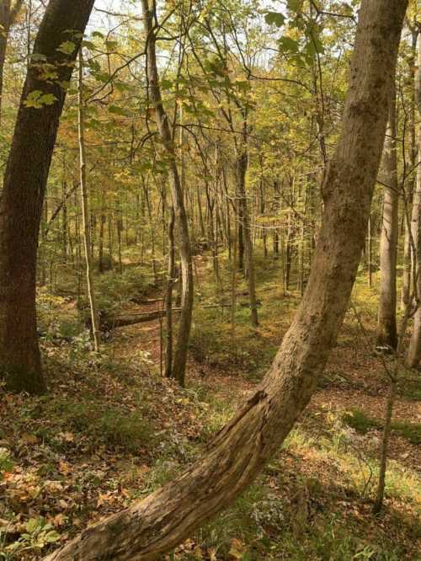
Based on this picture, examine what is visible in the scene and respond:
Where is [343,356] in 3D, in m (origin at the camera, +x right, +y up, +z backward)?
(4.11, -2.36, -11.35)

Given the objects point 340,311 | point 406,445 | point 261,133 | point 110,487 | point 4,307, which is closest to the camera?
point 340,311

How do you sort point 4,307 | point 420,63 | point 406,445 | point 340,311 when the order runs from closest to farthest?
point 340,311
point 4,307
point 406,445
point 420,63

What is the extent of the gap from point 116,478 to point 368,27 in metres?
4.25

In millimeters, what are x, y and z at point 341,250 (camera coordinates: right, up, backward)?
(686, 157, -1919)

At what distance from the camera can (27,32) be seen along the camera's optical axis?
407 inches

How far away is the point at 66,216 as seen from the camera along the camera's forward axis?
1669 centimetres

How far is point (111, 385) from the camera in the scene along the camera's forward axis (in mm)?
6285

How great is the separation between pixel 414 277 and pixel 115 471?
141 inches

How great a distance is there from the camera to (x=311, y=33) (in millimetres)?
2424

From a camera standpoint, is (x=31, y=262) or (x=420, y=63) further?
(x=420, y=63)

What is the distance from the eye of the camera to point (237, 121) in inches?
603

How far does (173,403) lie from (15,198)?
431 cm

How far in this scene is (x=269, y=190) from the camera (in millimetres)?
22844

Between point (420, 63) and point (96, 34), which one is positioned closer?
point (96, 34)

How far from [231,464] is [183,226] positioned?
6.20 meters

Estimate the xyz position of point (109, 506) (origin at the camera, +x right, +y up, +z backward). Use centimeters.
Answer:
(-91, -204, -331)

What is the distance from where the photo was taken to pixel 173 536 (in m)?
2.02

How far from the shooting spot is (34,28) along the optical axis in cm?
1044

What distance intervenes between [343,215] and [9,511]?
10.5 feet

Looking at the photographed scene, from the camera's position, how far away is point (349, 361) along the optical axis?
1101 cm

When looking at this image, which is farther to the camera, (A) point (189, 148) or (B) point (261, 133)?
(B) point (261, 133)

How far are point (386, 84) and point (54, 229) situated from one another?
1130cm
